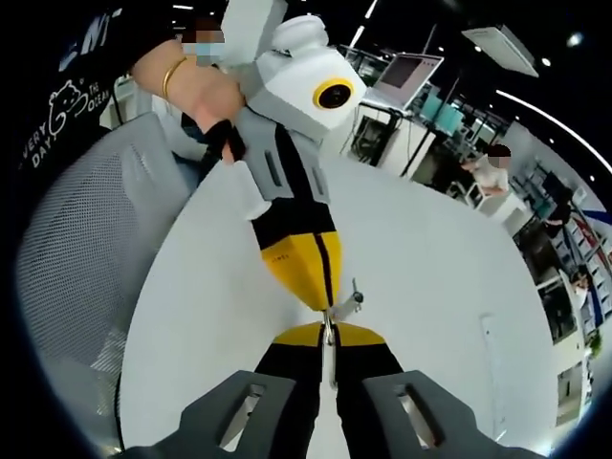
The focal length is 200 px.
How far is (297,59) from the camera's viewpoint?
0.265 feet

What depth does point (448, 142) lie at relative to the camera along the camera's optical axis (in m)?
3.303

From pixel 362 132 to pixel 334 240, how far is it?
2689 mm

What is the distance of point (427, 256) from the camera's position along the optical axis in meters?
0.361

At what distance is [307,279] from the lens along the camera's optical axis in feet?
0.342

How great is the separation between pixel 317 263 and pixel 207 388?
186mm

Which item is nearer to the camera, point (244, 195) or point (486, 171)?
point (244, 195)

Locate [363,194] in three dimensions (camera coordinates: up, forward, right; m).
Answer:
(0.085, 0.436, 0.099)

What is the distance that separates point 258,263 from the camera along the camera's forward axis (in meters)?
0.258

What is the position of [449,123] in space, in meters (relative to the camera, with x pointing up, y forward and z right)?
(0.938, 1.284, 1.123)

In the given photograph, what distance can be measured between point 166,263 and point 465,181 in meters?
2.489

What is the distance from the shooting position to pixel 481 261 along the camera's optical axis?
0.416 metres

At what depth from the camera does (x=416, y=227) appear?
0.415 meters

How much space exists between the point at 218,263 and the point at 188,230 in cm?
7.6

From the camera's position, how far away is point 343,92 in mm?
108

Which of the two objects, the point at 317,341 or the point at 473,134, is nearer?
the point at 317,341

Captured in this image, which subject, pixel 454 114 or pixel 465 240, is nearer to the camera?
pixel 465 240
